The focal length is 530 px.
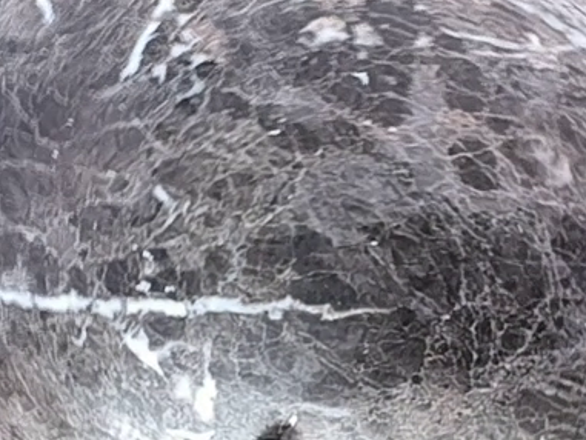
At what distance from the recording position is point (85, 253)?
0.189 metres

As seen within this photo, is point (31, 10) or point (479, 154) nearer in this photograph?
point (479, 154)

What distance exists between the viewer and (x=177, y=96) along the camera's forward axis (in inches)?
7.44

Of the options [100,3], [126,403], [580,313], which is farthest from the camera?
[100,3]

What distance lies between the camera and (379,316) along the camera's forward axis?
0.164 metres

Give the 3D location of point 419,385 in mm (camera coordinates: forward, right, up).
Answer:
(159, 41, -52)

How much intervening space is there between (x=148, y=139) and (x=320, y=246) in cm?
7.6

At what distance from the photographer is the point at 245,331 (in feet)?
0.566

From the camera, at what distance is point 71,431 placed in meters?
0.182

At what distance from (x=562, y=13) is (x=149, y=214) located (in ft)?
0.545

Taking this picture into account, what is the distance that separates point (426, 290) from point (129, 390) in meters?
0.110

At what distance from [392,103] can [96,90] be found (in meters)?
0.115

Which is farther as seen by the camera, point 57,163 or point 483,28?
point 57,163

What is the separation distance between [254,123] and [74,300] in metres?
0.095

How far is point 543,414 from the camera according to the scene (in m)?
0.149

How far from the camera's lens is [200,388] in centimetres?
17.3

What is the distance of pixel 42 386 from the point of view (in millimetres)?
187

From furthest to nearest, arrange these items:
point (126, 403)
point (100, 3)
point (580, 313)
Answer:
point (100, 3) > point (126, 403) > point (580, 313)

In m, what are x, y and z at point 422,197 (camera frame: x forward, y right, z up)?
(0.166, 0.041, 0.007)

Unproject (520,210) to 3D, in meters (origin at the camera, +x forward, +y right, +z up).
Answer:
(0.159, 0.073, 0.004)

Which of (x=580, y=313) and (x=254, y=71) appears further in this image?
(x=254, y=71)

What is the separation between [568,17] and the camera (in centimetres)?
16.2

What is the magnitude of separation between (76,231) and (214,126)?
6.7 cm
